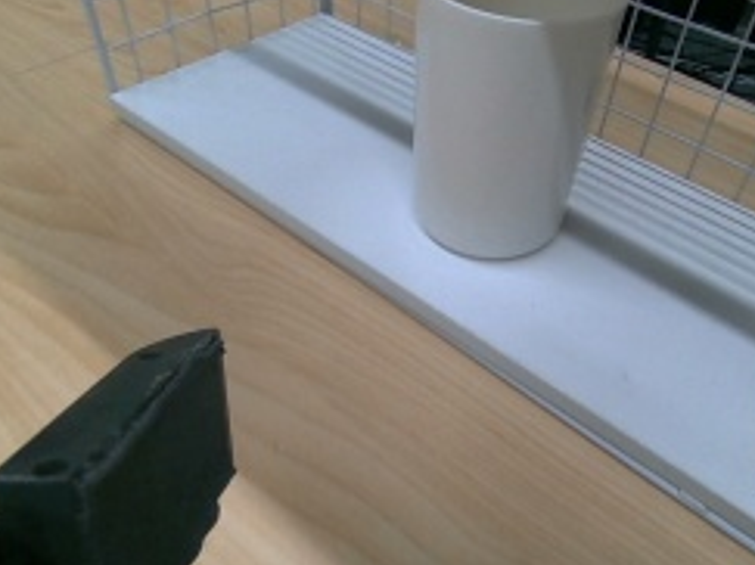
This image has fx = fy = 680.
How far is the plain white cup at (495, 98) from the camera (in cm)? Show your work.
True span ≈ 6.3 cm
Edges: (418, 97), (595, 101)
Span in the image = √((595 − 418)² + (101 − 97)²) = 177 px
Distance = focal length × true span / span in the image = 680 × 6.3 / 177 = 24.2 cm
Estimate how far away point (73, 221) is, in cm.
30.2
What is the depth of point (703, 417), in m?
0.233
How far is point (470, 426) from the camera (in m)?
0.243
